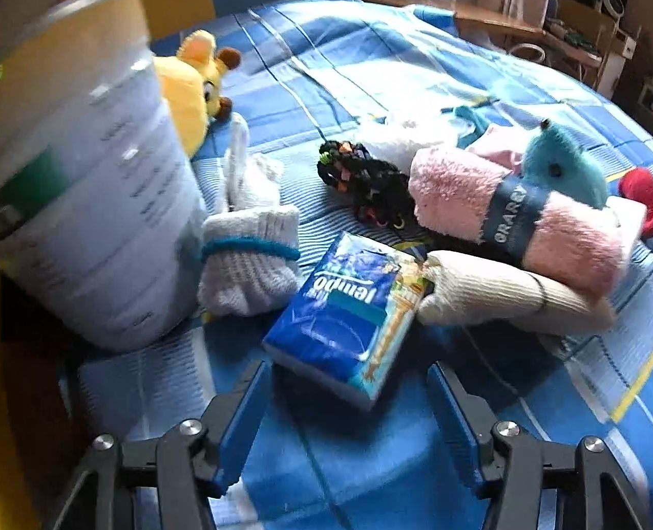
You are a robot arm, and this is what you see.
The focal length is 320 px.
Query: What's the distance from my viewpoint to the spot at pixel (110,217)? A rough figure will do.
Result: The depth of the spot at pixel (110,217) is 103 mm.
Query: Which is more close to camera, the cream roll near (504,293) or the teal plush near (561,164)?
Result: Measured from the camera, the closer of the cream roll near (504,293) and the teal plush near (561,164) is the cream roll.
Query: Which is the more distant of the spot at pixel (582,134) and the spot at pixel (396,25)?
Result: Between the spot at pixel (582,134) and the spot at pixel (396,25), the one lying at greater depth is the spot at pixel (396,25).
